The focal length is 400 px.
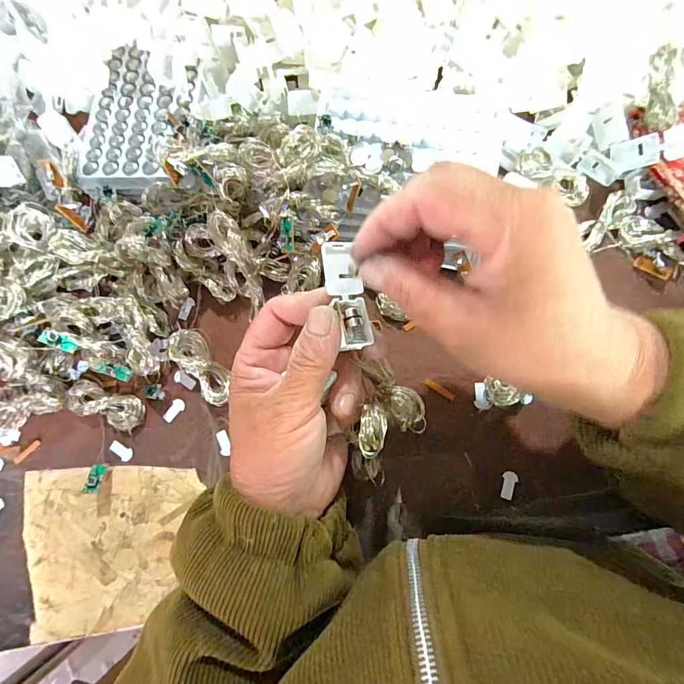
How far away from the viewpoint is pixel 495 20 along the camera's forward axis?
0.952 feet

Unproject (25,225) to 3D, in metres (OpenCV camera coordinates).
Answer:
(-0.216, -0.079, 0.270)

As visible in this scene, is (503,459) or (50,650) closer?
(503,459)

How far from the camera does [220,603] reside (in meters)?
0.186

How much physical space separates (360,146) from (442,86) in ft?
0.290

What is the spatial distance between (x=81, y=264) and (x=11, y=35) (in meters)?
0.237

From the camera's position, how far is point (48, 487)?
0.280 metres

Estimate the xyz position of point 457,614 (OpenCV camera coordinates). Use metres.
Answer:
(0.046, 0.107, 0.156)

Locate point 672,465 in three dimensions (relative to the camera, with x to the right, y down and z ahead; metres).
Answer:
(0.127, 0.047, 0.152)

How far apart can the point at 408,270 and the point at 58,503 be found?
0.952 feet

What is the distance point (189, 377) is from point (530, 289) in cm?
23.4

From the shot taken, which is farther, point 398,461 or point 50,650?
point 50,650

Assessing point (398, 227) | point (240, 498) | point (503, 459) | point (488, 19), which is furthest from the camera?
point (488, 19)

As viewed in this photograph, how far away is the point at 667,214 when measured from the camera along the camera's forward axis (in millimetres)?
280

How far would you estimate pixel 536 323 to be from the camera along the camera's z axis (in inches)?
5.62

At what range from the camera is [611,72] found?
279 mm

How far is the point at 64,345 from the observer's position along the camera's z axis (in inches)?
9.97

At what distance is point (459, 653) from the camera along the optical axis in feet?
0.459

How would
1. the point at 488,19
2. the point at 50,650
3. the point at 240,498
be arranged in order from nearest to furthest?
the point at 240,498
the point at 488,19
the point at 50,650

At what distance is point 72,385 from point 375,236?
0.817 ft

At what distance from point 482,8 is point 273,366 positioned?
303 mm

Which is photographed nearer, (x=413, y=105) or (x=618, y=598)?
(x=618, y=598)

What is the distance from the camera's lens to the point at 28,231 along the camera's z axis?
0.273 meters
